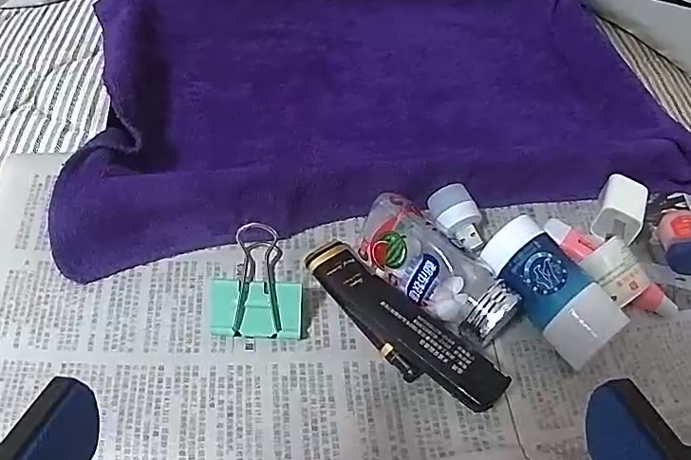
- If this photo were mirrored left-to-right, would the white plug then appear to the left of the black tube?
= yes
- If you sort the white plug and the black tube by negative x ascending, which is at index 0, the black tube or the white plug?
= the white plug
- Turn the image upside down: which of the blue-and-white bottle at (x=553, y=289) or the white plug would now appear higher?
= the blue-and-white bottle
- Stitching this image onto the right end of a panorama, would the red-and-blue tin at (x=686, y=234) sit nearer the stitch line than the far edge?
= no
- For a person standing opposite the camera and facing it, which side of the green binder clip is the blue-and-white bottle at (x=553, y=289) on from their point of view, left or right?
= left
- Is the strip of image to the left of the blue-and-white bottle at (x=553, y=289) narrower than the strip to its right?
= no
